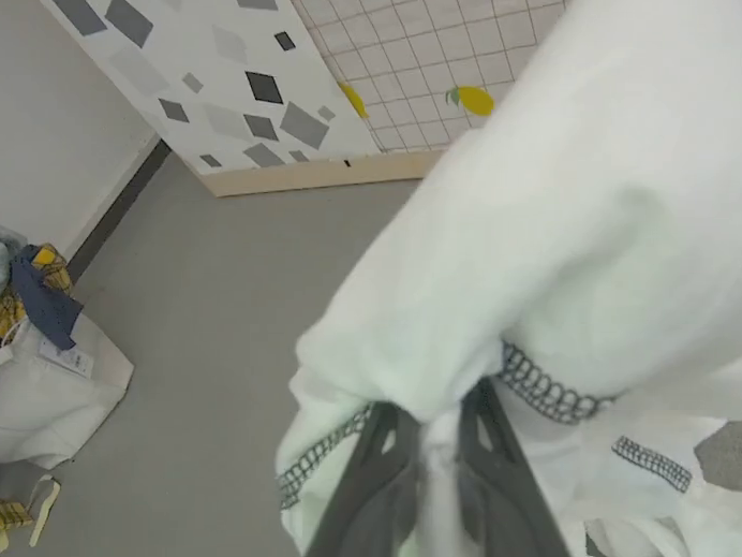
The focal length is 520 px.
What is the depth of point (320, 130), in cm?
103.4
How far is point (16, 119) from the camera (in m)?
1.271
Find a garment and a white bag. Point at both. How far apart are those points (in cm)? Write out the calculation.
Garment: pixel (53, 309), depth ~ 95.9 cm
White bag: pixel (33, 422), depth ~ 97.7 cm
Difference in the image plane ~ 21.9 cm
Depth difference = 97.7 - 95.9 = 1.8 cm
Distance = sqrt(difference in the image plane**2 + depth difference**2) = sqrt(21.9**2 + 1.8**2) = 22.0 cm
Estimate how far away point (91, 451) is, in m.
1.072
